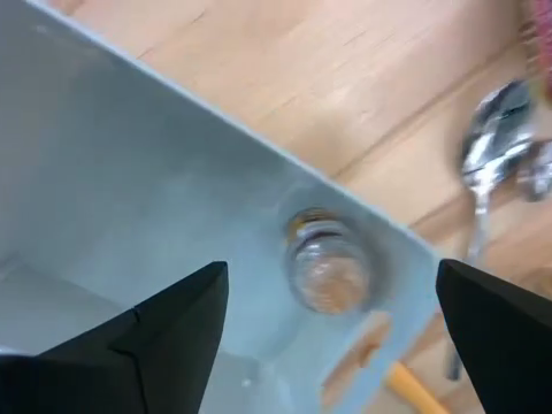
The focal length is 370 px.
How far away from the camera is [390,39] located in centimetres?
19.3

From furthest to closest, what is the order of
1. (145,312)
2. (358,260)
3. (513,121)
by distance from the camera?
(513,121), (358,260), (145,312)

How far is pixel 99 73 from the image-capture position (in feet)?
0.624

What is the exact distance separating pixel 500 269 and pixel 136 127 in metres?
0.239

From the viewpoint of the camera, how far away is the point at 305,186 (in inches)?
8.33

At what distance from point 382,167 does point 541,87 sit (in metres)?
0.087

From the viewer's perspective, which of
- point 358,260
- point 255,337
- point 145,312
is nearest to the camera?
point 145,312

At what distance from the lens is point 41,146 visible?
0.651 feet

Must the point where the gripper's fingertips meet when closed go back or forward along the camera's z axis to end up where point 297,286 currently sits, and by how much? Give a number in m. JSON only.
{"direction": "forward", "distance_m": 0.060}

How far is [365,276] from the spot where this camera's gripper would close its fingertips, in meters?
0.057

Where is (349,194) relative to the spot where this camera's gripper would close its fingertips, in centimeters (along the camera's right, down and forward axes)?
(2.5, -2.7, 10.6)

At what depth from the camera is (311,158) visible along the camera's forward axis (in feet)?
0.683

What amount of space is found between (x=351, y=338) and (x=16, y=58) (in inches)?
9.58

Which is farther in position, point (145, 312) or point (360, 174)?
point (360, 174)

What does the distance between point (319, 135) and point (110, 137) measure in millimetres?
110

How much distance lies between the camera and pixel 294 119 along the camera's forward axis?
7.95 inches

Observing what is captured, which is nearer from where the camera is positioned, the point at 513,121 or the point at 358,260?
the point at 358,260

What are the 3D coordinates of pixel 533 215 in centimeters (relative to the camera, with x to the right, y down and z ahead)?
(16.4, 0.5, 22.6)

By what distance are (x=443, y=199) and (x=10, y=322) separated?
0.237m

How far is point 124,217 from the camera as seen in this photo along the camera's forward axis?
212 millimetres

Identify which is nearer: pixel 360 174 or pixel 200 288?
pixel 200 288

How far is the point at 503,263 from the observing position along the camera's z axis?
0.769 feet

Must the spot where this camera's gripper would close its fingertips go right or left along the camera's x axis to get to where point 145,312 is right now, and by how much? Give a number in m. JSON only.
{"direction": "left", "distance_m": 0.043}

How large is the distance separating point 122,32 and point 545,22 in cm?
20.3

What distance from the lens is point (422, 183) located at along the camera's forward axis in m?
0.216

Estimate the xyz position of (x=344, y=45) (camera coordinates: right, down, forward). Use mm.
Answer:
(36, -84, 193)

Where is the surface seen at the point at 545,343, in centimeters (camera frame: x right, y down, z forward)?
(4.8, 2.4, 6.3)
